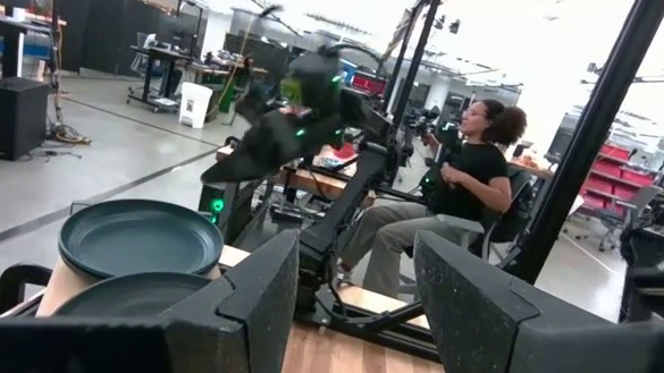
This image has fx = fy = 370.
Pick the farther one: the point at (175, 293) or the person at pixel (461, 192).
the person at pixel (461, 192)

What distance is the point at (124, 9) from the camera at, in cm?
around 516 centimetres

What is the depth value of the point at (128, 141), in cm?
around 413 centimetres

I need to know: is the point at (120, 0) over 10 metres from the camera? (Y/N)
N

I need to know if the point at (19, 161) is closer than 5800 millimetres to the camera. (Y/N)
Y

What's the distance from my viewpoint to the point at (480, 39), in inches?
around 178 inches

